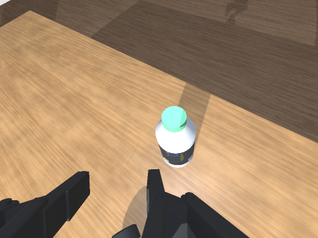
Taking depth into account, the point at x=155, y=63 and the bottle at x=176, y=137 are 1701 mm apart.
Between the point at x=188, y=64 and the point at x=87, y=127, the distance is 1551 mm.
Looking at the bottle at x=176, y=137 and the point at x=87, y=127, what sits nearer the lens is the bottle at x=176, y=137.
Out of the point at x=155, y=63 and the point at x=231, y=154, closest to the camera is the point at x=231, y=154.
